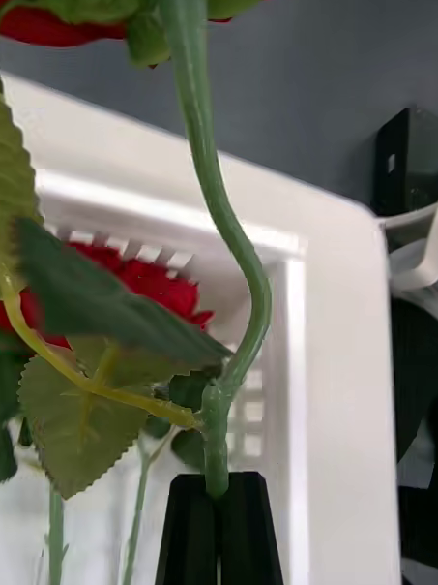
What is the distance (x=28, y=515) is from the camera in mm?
266

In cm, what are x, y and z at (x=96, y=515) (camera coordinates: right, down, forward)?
(-9.4, 17.0, 28.4)

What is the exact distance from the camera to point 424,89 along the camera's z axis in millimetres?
2108

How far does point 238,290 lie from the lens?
323 mm

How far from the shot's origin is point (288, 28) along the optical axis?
5.725ft

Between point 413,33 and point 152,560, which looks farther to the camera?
point 413,33

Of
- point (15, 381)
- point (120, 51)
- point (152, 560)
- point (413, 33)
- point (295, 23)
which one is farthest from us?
point (413, 33)

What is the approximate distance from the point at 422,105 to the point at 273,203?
6.944 ft

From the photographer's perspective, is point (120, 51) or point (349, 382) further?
point (120, 51)

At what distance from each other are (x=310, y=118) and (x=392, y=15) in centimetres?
110.8

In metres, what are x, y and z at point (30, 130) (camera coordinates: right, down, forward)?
(-0.172, -0.148, 0.341)

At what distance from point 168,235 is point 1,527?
0.769 feet

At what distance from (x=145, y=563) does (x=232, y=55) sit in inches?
68.27

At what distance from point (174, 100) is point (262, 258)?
1.304 m

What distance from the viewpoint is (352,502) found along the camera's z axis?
397 millimetres

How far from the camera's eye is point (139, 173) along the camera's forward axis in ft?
1.239

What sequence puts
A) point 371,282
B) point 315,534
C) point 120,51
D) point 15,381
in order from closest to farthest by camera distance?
1. point 15,381
2. point 315,534
3. point 371,282
4. point 120,51

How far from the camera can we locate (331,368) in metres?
0.425

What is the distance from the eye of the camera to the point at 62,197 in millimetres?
226

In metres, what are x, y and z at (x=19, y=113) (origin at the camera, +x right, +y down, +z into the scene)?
(-0.182, -0.164, 0.342)

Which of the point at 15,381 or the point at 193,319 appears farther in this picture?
the point at 193,319

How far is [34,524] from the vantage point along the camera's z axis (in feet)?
0.875

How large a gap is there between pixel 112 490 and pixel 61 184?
0.756ft
